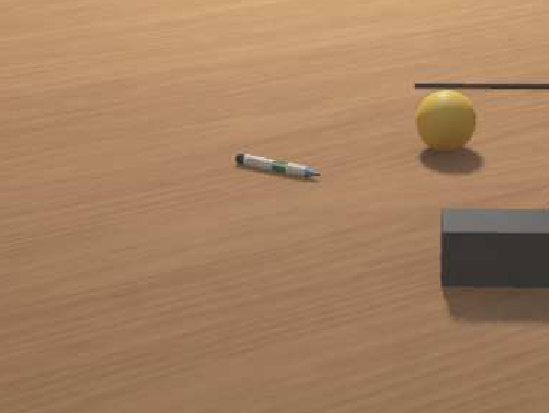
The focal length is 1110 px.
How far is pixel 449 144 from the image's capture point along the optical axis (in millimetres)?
1209

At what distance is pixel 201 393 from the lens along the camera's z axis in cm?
80.9

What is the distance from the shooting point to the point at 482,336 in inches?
34.16

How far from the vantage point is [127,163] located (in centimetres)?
124.0

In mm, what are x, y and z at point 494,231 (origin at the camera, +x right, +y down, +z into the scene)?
(183, 21, 922)

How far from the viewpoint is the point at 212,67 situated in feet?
5.137

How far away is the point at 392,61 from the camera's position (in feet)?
5.110

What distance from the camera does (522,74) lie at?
1480 millimetres

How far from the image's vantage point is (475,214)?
95.5cm

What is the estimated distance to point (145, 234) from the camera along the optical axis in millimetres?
1066
